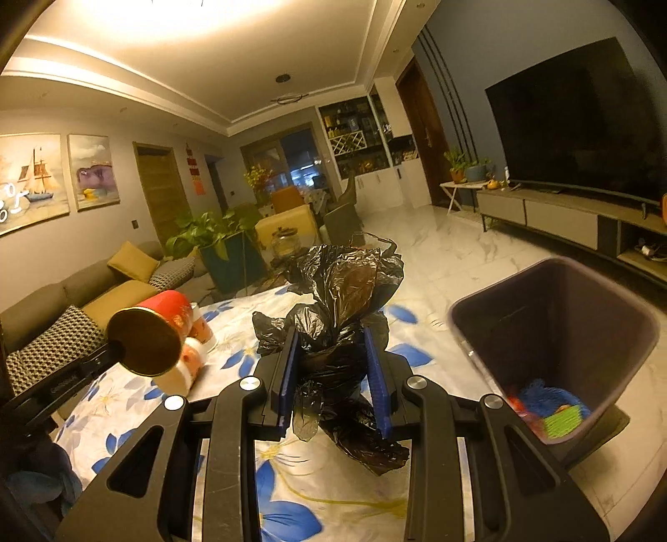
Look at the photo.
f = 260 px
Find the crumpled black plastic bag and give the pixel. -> (346, 292)
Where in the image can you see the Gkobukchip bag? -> not found
